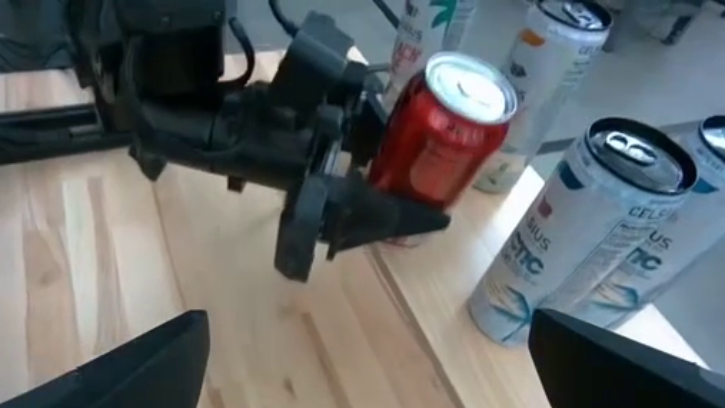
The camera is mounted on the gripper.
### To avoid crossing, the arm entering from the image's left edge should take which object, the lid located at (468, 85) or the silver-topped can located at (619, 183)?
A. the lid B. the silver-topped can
A

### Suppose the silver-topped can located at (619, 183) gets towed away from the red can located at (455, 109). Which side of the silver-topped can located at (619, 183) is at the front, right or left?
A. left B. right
B

